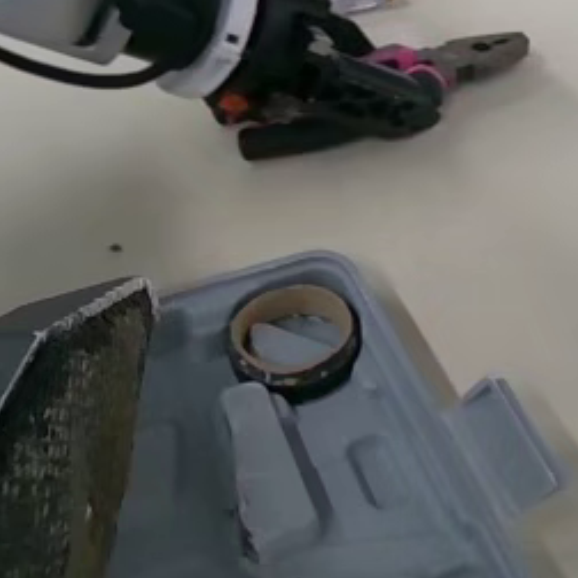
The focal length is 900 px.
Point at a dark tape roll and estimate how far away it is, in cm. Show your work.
Position in the image: (297, 384)
Edges: (228, 344), (358, 344)
Size in the image = 358 - 228 = 130 px
Actual size ≈ 4.2 cm
Distance = focal length · actual size / size in the image = 900 · 4.2 / 130 = 29.1 cm
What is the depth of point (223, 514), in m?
0.25
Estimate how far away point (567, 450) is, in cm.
27.7
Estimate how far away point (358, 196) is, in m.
0.37
